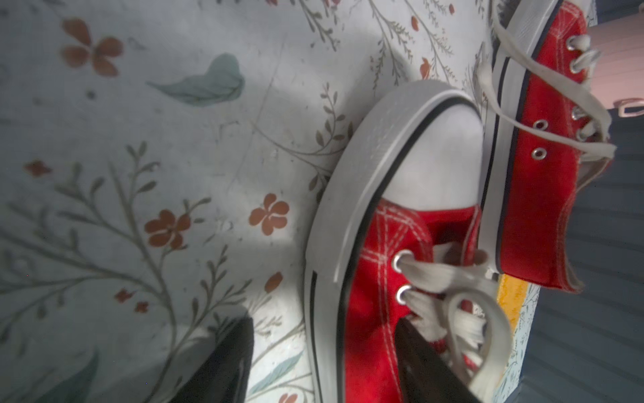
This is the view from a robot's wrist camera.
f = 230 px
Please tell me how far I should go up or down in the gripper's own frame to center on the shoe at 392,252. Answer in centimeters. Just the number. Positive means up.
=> 3.0
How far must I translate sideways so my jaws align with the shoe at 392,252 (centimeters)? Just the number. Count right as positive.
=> 2.8
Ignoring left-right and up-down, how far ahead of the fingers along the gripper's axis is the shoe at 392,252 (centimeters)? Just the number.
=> 1.0
